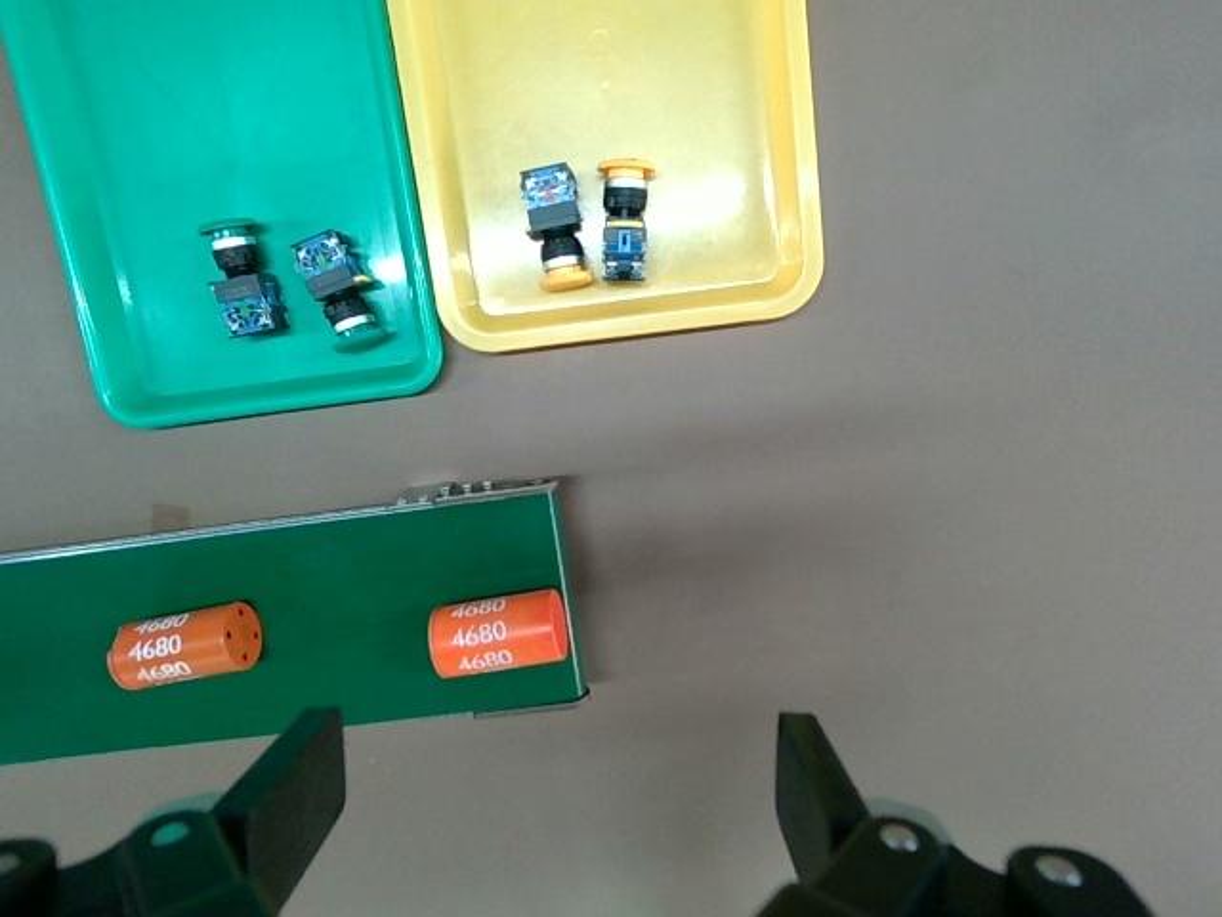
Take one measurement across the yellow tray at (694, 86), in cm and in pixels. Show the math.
Actual size ≈ 26.4 cm
Edge pixels: (417, 178), (815, 149)
Size in the image = sqrt((815 - 417)^2 + (178 - 149)^2) = 399 px
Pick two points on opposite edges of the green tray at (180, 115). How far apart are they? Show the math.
Actual size ≈ 25.0 cm
Edge pixels: (52, 222), (409, 163)
Size in the image = sqrt((409 - 52)^2 + (222 - 163)^2) = 362 px
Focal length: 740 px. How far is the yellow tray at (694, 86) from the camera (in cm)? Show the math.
Distance from the camera = focal length * actual size / size in the image = 740 * 26.4 / 399 = 49.0 cm
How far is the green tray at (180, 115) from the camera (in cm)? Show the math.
Distance from the camera = focal length * actual size / size in the image = 740 * 25.0 / 362 = 51.1 cm
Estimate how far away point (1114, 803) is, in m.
0.595
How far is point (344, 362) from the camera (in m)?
0.541
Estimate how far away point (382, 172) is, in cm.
51.6
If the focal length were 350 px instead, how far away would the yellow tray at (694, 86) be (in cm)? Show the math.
Distance from the camera = focal length * actual size / size in the image = 350 * 26.4 / 399 = 23.2 cm
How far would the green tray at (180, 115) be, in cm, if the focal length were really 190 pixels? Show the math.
Distance from the camera = focal length * actual size / size in the image = 190 * 25.0 / 362 = 13.1 cm
